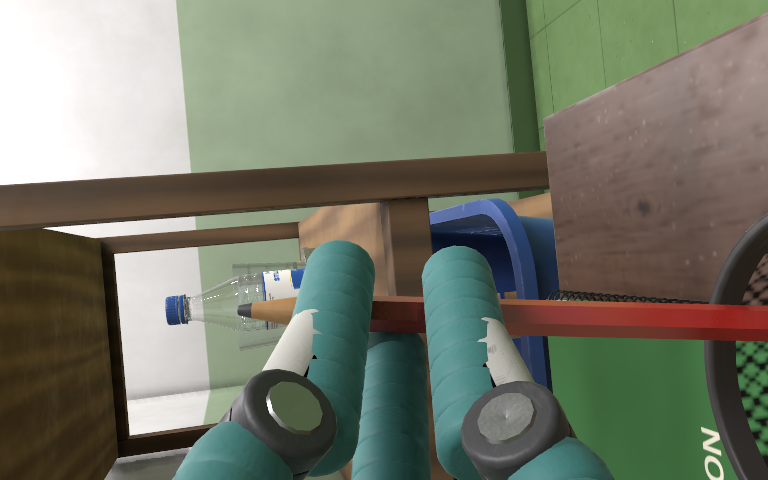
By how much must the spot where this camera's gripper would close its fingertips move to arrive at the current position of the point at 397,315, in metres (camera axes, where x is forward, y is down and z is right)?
(0.007, -0.002, 0.000)

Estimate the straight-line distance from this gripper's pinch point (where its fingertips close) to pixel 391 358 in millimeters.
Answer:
7

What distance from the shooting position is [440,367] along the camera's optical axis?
10.4 cm

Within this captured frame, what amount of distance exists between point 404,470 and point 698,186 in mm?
247

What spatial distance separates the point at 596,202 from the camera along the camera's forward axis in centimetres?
38.9

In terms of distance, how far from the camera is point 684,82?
30.7 centimetres

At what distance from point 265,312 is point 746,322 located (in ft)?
0.325

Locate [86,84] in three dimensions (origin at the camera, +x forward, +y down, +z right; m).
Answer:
(2.060, -0.480, -0.918)

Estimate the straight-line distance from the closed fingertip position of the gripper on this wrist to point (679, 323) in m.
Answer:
0.059

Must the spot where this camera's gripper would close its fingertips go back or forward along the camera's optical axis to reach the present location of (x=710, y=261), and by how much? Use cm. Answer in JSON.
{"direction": "forward", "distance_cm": 17.1}

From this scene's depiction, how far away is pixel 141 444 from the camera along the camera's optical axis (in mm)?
1366

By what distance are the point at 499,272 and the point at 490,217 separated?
444 mm

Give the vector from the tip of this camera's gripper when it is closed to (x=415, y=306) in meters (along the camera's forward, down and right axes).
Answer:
(0.007, -0.004, 0.004)

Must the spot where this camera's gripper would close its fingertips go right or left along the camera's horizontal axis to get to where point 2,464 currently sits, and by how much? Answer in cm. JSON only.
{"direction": "left", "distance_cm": 41.6}

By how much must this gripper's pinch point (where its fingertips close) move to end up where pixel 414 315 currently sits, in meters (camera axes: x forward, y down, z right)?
(0.007, -0.002, 0.004)

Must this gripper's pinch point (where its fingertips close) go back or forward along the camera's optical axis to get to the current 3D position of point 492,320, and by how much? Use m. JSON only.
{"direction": "back", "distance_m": 0.017}

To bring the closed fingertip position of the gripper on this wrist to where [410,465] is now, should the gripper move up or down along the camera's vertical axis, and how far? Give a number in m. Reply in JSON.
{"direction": "down", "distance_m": 0.020}

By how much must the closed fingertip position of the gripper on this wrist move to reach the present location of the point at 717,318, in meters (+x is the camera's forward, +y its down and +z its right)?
(0.009, -0.001, 0.066)

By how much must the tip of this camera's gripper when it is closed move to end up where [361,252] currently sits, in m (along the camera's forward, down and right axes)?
(0.001, -0.015, -0.007)

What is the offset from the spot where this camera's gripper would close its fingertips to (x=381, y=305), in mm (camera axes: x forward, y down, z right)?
(7, -4, -3)
